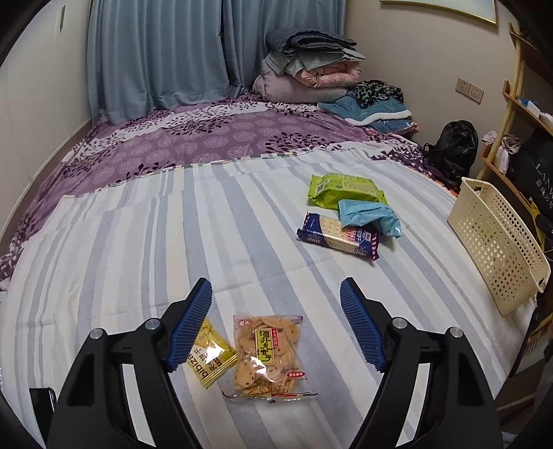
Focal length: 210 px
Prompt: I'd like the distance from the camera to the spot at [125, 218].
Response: Roughly 0.346 meters.

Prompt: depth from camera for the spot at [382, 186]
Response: Roughly 0.443 meters.

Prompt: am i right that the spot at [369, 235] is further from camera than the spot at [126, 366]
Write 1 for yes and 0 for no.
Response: 1

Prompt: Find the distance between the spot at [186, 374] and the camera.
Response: Roughly 0.166 meters.

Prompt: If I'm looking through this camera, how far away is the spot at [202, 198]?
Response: Roughly 0.396 meters.

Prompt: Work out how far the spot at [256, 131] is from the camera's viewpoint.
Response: Roughly 0.831 meters.

